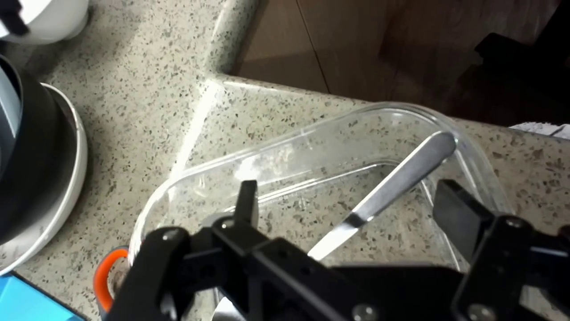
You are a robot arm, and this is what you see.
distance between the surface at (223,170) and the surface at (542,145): 213 mm.
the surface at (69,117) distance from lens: 282 mm.
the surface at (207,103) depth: 279 mm.
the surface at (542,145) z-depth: 198 mm.
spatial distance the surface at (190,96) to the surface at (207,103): 19 mm.
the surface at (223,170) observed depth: 256 mm.
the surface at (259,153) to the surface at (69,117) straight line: 173 mm.
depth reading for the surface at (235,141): 260 mm.
